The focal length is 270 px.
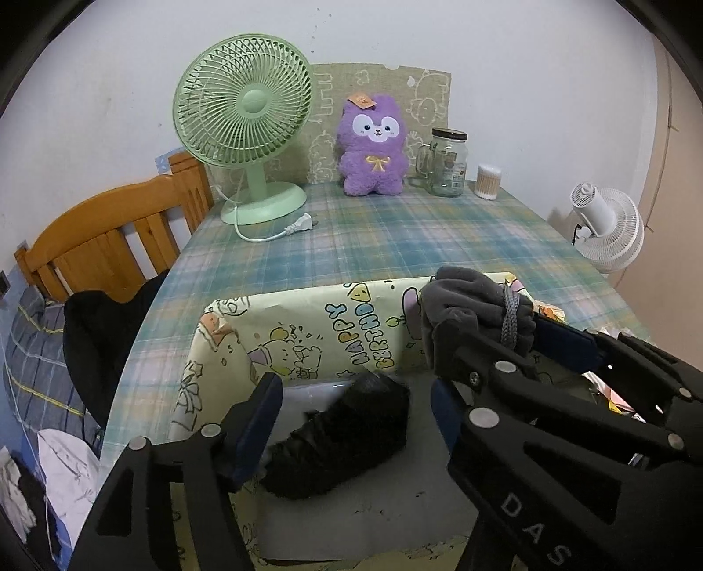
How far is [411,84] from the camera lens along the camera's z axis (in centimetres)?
42.1

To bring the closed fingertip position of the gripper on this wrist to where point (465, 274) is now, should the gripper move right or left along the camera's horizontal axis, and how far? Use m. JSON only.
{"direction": "right", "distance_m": 0.053}

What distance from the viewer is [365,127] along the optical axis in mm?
424

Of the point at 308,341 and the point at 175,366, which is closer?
the point at 308,341

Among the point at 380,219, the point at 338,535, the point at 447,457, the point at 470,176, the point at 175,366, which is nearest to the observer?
the point at 338,535

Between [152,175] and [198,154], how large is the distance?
31.3 cm

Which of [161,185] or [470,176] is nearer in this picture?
[161,185]

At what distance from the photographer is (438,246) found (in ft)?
1.180

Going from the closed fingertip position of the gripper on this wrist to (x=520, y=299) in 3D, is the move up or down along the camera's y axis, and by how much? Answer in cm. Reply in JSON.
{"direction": "up", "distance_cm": 3.9}

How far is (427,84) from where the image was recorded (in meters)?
0.420

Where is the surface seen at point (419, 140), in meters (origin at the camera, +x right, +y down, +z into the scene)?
(0.148, -0.379, 0.517)

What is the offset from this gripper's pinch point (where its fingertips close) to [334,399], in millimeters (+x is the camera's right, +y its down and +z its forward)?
(-14, 31, 55)

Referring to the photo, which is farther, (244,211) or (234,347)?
(244,211)

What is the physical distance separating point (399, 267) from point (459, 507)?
264mm

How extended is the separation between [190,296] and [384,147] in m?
0.411

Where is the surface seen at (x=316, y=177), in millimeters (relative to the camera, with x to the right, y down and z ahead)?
(-86, -292, 551)

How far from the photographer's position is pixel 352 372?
7.30 inches

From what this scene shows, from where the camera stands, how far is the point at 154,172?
0.439 metres

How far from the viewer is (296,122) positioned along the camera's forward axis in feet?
1.108

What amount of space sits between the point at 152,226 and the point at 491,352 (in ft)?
2.370

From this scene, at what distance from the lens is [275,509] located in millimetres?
133

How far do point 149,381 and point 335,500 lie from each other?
0.209m

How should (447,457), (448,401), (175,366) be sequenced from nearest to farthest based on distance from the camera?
(448,401), (447,457), (175,366)

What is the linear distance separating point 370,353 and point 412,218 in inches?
12.47

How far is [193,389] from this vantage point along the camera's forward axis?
106 millimetres

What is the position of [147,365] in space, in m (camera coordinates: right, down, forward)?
(-0.219, 0.061, 0.219)

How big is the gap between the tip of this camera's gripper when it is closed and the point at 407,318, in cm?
5.3
